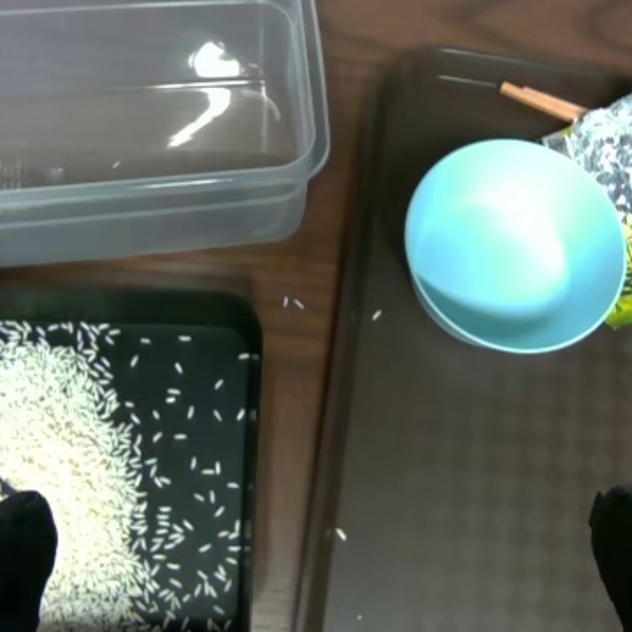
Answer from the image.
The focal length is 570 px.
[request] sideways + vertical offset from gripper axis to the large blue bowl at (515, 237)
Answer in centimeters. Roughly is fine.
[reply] right 11 and down 4
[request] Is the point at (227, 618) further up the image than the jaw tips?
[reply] no
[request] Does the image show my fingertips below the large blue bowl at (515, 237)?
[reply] yes
